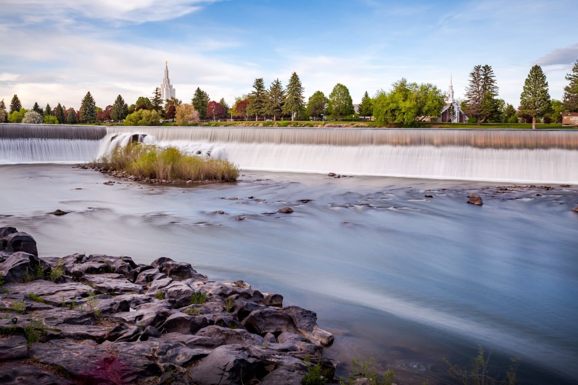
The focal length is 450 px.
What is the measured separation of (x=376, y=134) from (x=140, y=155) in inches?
561

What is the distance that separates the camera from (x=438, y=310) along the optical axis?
697cm

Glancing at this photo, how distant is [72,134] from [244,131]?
14663 mm

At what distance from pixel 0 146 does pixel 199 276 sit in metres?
32.1

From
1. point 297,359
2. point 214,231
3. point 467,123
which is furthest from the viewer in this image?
point 467,123

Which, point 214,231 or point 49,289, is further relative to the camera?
point 214,231

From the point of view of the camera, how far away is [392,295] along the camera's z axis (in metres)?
7.68

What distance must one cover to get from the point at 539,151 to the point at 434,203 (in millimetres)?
10448

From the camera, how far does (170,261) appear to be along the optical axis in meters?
8.02

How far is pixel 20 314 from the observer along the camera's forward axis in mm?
4973

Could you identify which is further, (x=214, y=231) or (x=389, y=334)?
(x=214, y=231)

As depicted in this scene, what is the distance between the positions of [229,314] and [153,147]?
19.9 m

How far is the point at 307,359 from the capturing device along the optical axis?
15.1 feet

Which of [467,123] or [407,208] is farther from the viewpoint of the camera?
[467,123]

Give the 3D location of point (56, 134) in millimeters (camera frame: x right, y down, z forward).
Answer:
(-18279, -4527, 35188)

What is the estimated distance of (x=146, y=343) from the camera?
461 centimetres

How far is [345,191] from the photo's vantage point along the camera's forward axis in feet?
66.9

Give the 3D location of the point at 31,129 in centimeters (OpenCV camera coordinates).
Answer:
(-1967, -480, 3419)

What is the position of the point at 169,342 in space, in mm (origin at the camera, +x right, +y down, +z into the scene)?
(-1242, 1561, 4641)

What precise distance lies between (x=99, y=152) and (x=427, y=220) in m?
29.0

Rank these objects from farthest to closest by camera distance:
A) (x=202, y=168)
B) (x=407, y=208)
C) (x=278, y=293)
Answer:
(x=202, y=168), (x=407, y=208), (x=278, y=293)

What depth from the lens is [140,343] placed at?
4.57 m

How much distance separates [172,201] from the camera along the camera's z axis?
17.2 metres
